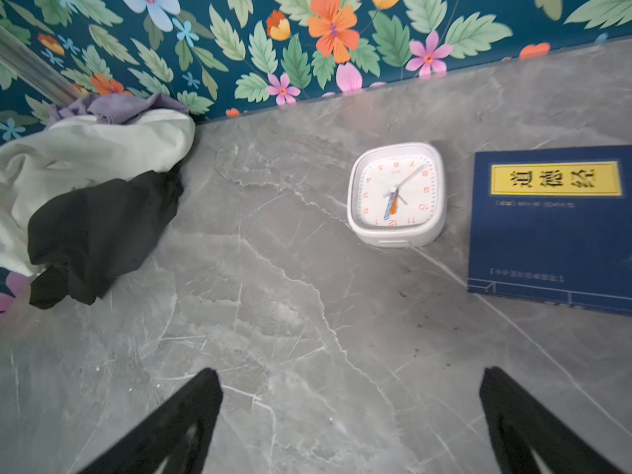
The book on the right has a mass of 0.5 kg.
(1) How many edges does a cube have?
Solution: Twelve edges
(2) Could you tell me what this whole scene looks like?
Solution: A grey marbled surface holds a small white clock, a dark blue book with a yellow title label, and a pile of white, black and purple cloth. Behind it is a dark teal backdrop covered in colorful flowers and leaves. Two dark gripper fingers reach in from the bottom edge.
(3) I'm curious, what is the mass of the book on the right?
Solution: The book has a mass of 0.5 kg.
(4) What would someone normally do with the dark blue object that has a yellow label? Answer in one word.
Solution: Reading
(5) Is the surface at [75, 361] nearer to the camera than the white square clock at [397, 192], or the other way round? Tell me briefly.
Solution: That would be the white square clock at [397, 192].
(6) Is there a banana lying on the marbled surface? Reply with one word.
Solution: No
